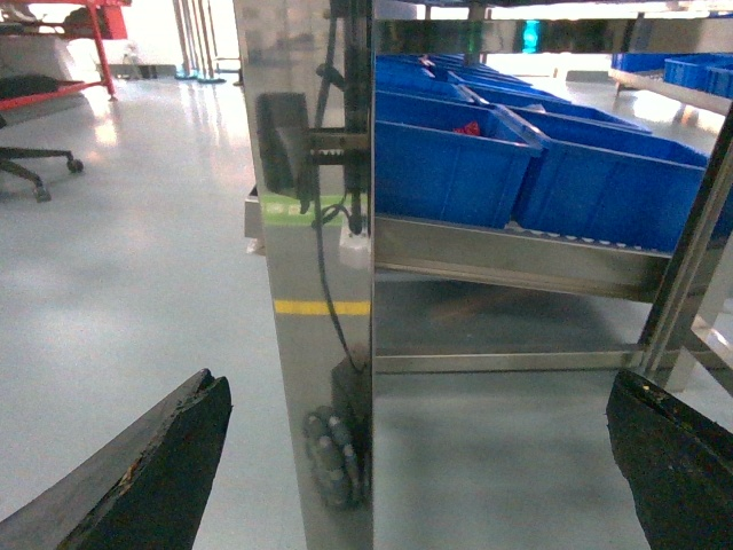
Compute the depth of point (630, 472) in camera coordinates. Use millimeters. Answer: Around 93 mm.
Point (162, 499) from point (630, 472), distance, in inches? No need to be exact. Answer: Around 4 in.
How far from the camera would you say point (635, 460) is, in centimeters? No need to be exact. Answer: Around 9 cm.
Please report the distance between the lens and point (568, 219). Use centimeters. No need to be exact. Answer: Around 87 cm.
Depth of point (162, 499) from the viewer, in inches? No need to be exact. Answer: Around 3 in.
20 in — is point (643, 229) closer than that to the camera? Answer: No.
